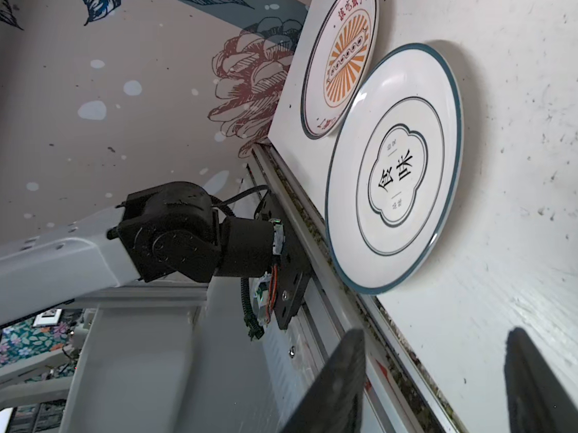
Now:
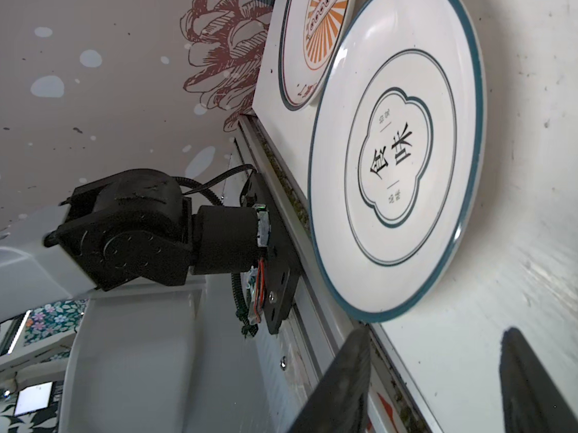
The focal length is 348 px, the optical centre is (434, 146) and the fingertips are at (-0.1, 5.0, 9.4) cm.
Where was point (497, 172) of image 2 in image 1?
[469, 183]
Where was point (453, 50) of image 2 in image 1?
[443, 99]
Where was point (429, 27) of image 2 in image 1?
[427, 83]
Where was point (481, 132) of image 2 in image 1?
[459, 155]
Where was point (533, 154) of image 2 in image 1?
[493, 170]
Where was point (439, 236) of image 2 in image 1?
[426, 231]
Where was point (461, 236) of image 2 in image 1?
[442, 229]
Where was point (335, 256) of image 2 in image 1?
[346, 251]
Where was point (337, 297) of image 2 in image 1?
[346, 280]
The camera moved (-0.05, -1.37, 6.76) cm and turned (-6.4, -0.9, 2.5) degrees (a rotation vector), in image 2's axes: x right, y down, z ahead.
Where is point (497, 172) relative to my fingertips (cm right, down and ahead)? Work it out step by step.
Same point in image 1: (469, 183)
Lens distortion: small
Without the rotation = (469, 183) rotated by (6.4, 0.9, -2.5) degrees = (475, 142)
Disparity in y = 142 - 172 = -30 px
Pixels from centre = 142 - 146 = -4 px
Depth = (focal length * move down - pixels from centre * move ahead) / disparity = (348 * (-1.37) - (-4) * 6.76) / (-30) = (-476.76 - (-27.04)) / (-30) = -449.72 / (-30) = 15.0 cm
Right of the camera = (x - centre x) * depth / focal length = (497 - 434) * 15.0 / 348 = 2.7 cm
Down from the camera = (y - centre y) * depth / focal length = (172 - 146) * 15.0 / 348 = 1.1 cm
From the fingertips = (right, down, depth) - fingertips = (2.7, 1.1, 15.0) - (-0.1, 5.0, 9.4) = (2.8, -3.9, 5.6) cm
Would the fingertips close on that exact spot? no
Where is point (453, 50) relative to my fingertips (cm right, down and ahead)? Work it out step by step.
Same point in image 1: (443, 99)
Lens distortion: small
Without the rotation = (443, 99) rotated by (6.4, 0.9, -2.5) degrees = (446, 58)
Disparity in y = 58 - 50 = 8 px, too small to triangulate
Estimated depth: about 16.4 cm
Right of the camera: about 0.9 cm
Down from the camera: about -4.3 cm
From the fingertips = (right, down, depth) - fingertips = (0.9, -4.3, 16.4) - (-0.1, 5.0, 9.4) = (1.0, -9.3, 7.0) cm
Would the fingertips close on that exact spot? no
